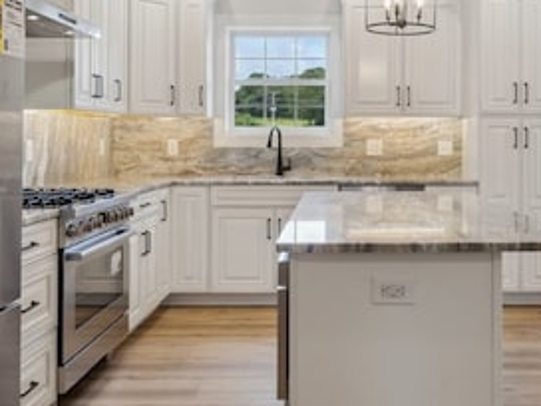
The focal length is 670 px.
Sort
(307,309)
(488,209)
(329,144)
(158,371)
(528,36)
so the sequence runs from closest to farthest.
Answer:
1. (307,309)
2. (488,209)
3. (158,371)
4. (528,36)
5. (329,144)

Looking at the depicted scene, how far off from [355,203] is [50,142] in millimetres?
2281

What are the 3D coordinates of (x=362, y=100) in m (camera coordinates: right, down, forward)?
(0.72, -0.79, 5.03)

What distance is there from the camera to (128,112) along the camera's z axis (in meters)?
4.86

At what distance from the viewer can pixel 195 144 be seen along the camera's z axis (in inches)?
217

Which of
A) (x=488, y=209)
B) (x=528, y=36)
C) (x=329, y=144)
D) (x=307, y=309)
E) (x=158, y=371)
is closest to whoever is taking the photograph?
(x=307, y=309)

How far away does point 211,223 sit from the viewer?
4.99m

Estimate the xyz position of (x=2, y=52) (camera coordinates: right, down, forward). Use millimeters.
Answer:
(-802, -461, 2089)

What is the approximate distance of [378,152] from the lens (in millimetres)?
5360

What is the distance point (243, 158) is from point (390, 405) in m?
3.65

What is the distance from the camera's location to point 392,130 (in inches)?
210

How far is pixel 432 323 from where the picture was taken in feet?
6.59

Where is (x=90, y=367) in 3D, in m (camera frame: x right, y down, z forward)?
(-0.86, 0.78, 3.47)

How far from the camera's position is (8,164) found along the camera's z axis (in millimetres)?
2162

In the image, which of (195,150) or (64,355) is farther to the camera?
(195,150)

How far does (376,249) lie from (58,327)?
1807mm

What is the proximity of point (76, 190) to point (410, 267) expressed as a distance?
2372mm

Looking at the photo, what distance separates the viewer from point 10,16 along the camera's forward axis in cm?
216

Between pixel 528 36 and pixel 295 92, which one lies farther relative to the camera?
pixel 295 92

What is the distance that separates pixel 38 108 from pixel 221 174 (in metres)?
1.81

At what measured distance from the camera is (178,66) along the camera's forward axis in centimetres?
514

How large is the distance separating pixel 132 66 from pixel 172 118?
73cm

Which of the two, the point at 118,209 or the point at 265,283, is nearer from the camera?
the point at 118,209
